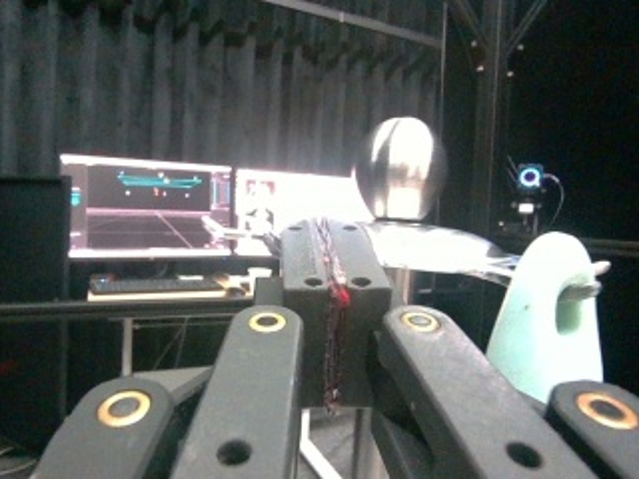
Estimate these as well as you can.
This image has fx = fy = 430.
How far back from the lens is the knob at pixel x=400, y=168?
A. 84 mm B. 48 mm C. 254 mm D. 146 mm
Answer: D. 146 mm
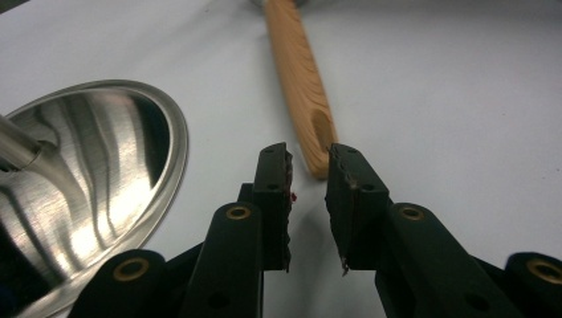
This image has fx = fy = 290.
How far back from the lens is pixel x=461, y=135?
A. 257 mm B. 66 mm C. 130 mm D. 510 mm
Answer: C. 130 mm
